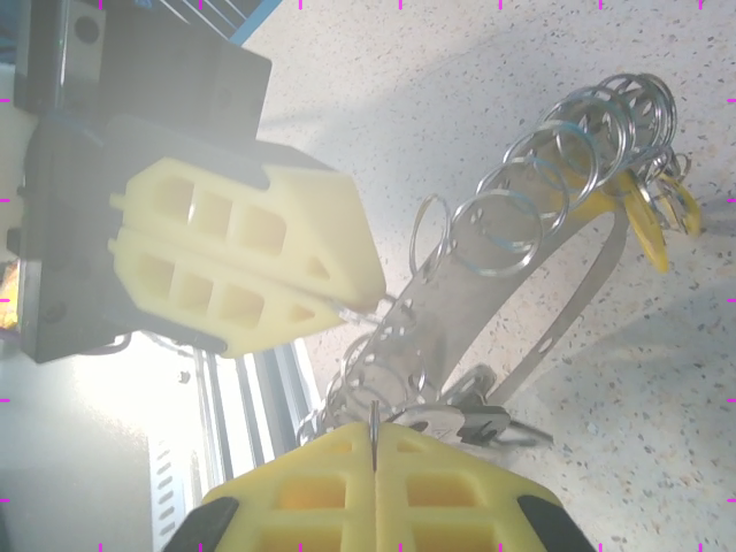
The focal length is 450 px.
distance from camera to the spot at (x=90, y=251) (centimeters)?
12.0 cm

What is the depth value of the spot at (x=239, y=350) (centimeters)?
11.4 cm

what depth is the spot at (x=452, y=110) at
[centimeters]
29.7 cm

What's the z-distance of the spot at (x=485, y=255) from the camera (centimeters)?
12.6 cm

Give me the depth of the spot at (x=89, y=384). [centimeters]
46.2 cm

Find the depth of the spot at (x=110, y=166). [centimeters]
10.6 cm

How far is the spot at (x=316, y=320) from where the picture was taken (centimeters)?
10.8 cm

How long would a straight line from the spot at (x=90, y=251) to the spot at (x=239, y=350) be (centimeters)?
5.0 cm

